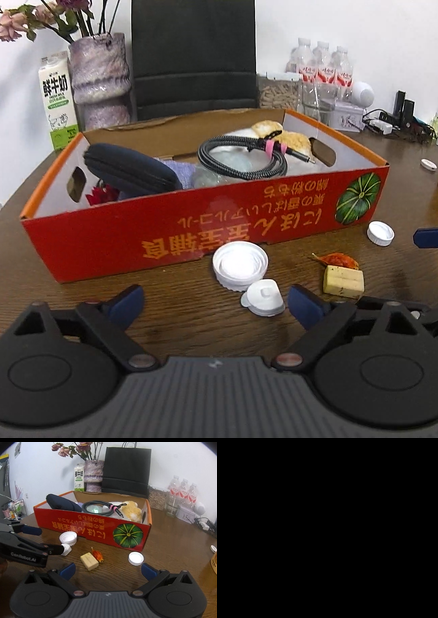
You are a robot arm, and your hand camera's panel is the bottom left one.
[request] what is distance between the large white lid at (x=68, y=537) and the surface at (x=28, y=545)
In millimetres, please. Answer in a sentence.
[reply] The vector from the large white lid at (x=68, y=537) to the surface at (x=28, y=545) has a length of 118 mm.
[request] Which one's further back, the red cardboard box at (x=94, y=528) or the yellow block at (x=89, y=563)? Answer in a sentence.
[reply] Of the red cardboard box at (x=94, y=528) and the yellow block at (x=89, y=563), the camera is farther from the red cardboard box.
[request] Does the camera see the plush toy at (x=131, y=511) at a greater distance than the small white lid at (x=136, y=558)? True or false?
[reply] True
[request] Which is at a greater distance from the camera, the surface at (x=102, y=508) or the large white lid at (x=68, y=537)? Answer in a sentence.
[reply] For the surface at (x=102, y=508) versus the large white lid at (x=68, y=537), the deeper object is the surface at (x=102, y=508).
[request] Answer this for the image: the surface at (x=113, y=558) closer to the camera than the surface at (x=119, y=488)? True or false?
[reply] True
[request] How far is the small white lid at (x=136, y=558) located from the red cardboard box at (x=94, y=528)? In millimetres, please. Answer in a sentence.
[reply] The red cardboard box at (x=94, y=528) lies at a distance from the small white lid at (x=136, y=558) of about 102 mm.
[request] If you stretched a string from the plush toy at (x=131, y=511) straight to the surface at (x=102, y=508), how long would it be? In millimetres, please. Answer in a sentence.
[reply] The direct distance between the plush toy at (x=131, y=511) and the surface at (x=102, y=508) works out to 84 mm.
